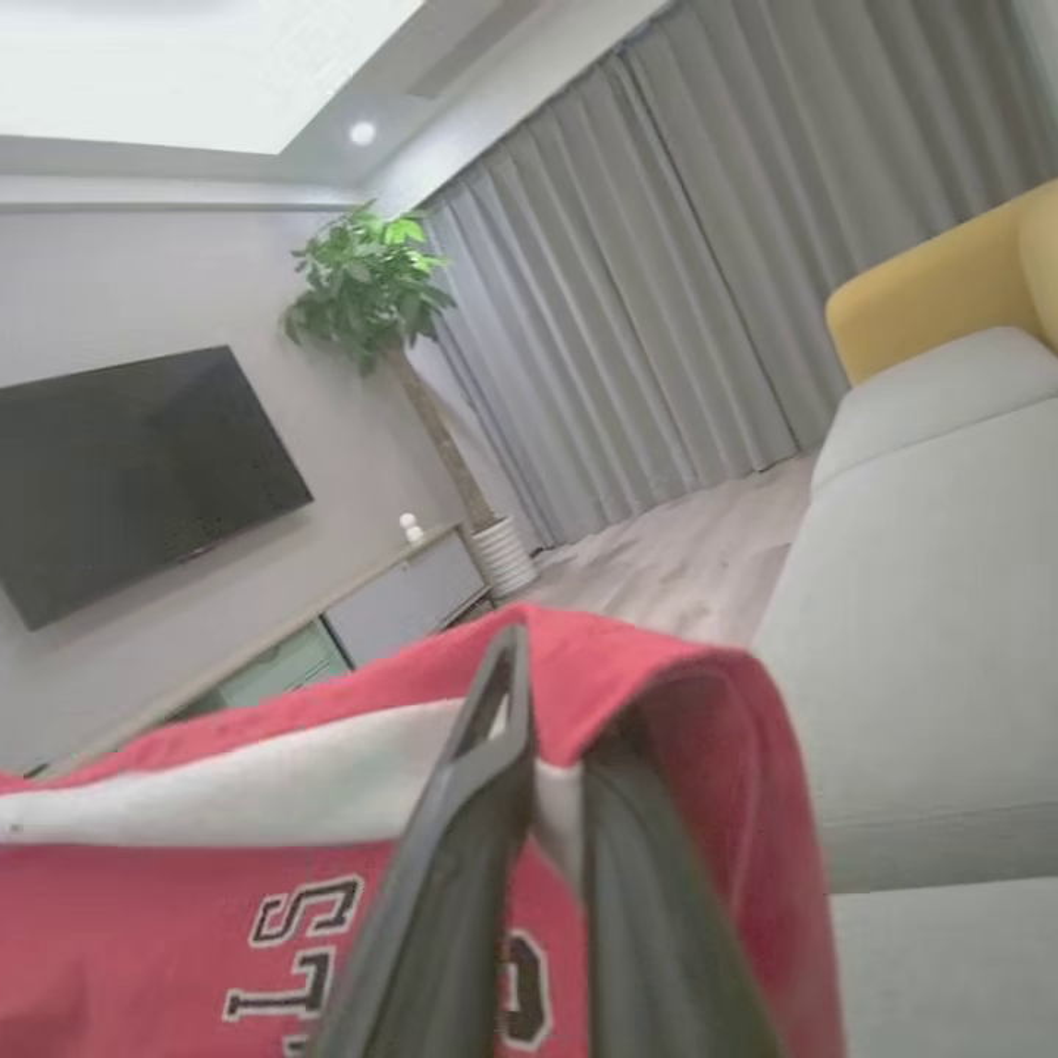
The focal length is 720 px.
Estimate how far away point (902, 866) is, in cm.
56.8
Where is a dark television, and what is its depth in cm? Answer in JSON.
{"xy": [100, 469], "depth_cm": 242.2}
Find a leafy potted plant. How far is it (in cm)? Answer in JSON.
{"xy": [365, 288], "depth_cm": 335.7}
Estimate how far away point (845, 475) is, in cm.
145.9
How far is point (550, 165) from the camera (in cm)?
358.7
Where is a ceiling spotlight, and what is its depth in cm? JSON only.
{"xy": [360, 134], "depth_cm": 362.6}
